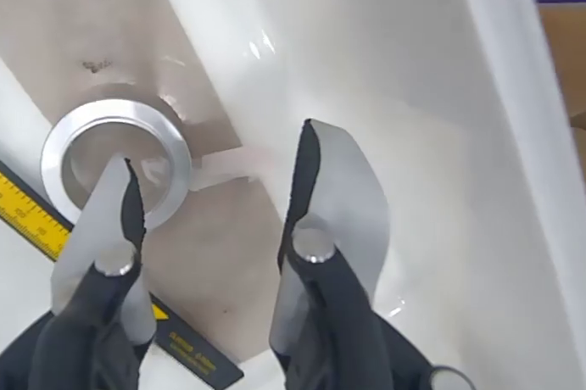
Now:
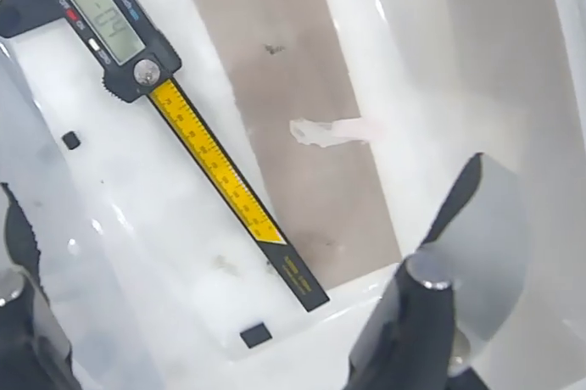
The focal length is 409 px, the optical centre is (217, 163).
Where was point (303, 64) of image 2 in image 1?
[143, 80]
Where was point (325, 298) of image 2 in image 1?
[238, 374]
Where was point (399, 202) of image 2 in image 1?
hidden
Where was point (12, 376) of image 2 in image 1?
on the gripper
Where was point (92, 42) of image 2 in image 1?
out of view
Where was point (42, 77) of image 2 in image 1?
out of view
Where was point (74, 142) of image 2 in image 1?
out of view
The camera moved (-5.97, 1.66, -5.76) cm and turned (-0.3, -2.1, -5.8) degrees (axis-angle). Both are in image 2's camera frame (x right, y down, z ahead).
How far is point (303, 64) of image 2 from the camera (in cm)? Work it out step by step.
Match in image 1: (143, 80)
Lens distortion: small
With the camera's turn undone = (143, 80) rotated by (0.3, 2.1, 5.8) degrees = (167, 72)
Disparity in x = 167 - 303 = -136 px
Pixels from centre = 167 - 217 = -50 px
Depth = (focal length * move right - pixels from centre * move ahead) / disparity = (409 * (-5.97) - (-50) * (-5.76)) / (-136) = (-2441.73 - 288) / (-136) = -2729.73 / (-136) = 20.1 cm
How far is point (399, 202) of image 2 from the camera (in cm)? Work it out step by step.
Match in image 1: hidden, so can't triangulate
Depth by eye ≈ 23.1 cm
